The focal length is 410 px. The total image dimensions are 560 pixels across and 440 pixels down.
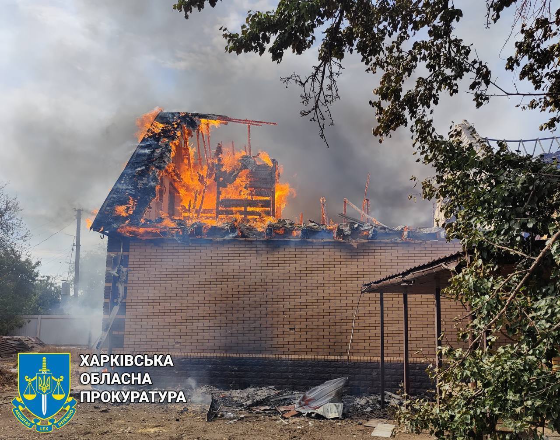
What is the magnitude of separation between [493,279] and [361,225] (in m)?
6.87

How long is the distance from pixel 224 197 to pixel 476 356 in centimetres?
1296

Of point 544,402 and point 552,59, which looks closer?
point 544,402

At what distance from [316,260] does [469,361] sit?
23.0ft

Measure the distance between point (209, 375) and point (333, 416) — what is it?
3.30 metres

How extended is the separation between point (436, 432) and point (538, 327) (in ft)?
4.27

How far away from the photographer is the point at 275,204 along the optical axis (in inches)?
671

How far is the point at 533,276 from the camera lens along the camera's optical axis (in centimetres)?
337

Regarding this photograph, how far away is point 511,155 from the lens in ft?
12.1

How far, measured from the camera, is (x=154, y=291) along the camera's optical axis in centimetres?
1027

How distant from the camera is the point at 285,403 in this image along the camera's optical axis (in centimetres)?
876

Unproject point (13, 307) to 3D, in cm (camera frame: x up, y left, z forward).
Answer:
(-471, 1437, 2195)

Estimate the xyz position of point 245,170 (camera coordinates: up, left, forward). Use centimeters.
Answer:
(200, 140, 1639)

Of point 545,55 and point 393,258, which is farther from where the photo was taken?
point 393,258

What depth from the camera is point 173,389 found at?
9531 millimetres

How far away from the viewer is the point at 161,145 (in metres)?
13.6

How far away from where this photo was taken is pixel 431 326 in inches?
389

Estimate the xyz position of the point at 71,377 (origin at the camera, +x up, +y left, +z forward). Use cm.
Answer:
(-429, 569, 1109)

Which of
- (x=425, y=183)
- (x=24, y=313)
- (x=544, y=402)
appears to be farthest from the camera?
(x=24, y=313)

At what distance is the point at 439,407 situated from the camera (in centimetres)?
355

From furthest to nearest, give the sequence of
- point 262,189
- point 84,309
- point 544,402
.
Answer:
point 84,309 > point 262,189 > point 544,402

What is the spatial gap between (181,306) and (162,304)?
49 centimetres
